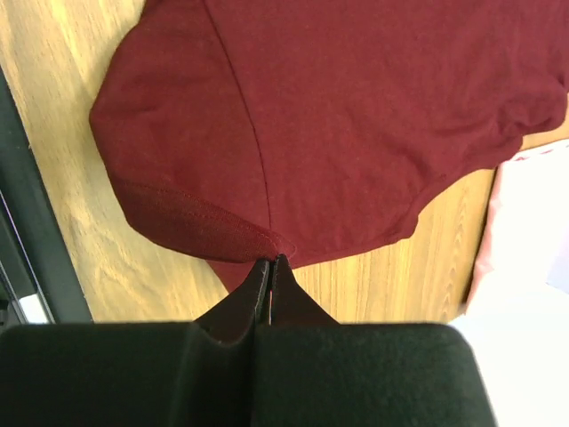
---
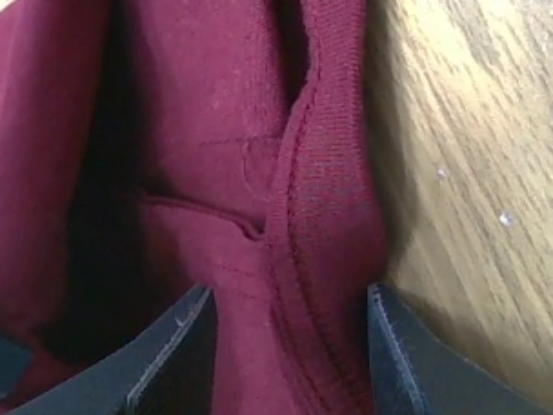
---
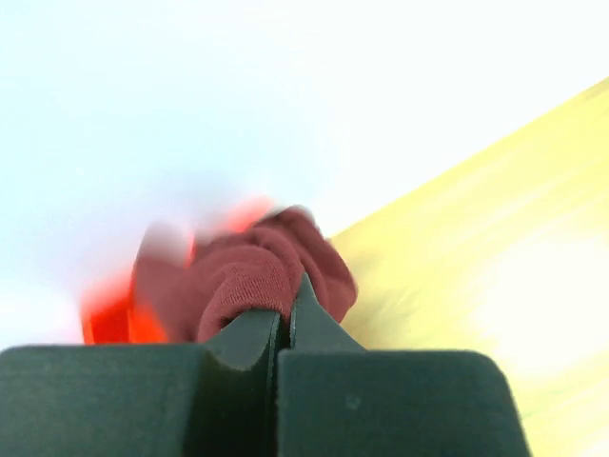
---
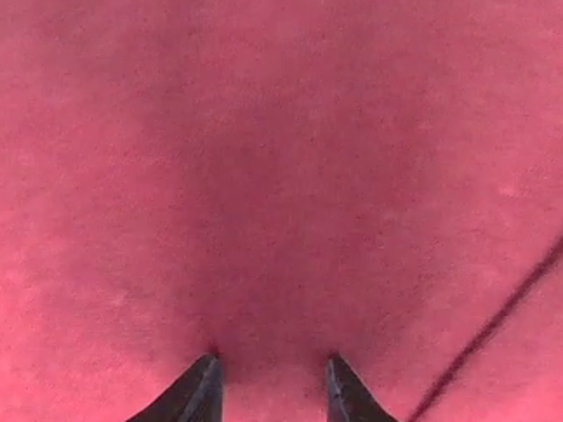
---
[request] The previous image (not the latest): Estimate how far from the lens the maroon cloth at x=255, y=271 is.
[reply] 0.116 m
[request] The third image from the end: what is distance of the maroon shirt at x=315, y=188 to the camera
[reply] 0.141 m
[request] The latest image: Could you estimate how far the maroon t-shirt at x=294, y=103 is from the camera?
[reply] 0.114 m
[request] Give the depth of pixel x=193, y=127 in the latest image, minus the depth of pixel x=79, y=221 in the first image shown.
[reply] -0.084 m
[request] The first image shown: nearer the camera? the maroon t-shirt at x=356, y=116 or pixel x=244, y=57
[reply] pixel x=244, y=57
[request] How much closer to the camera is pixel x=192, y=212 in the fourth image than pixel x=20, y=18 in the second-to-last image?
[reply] 0.074 m
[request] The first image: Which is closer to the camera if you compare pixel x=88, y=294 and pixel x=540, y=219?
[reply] pixel x=88, y=294
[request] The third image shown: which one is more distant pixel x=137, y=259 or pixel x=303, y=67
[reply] pixel x=137, y=259
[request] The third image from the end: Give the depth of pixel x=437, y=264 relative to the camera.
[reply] 0.134 m
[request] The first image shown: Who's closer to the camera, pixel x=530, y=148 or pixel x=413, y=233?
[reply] pixel x=413, y=233
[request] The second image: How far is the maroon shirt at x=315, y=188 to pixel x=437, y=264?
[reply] 0.028 m
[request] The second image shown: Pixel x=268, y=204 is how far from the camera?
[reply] 0.166 m
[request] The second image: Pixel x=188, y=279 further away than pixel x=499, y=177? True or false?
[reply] true
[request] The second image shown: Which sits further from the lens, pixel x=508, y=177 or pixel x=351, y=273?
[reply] pixel x=351, y=273
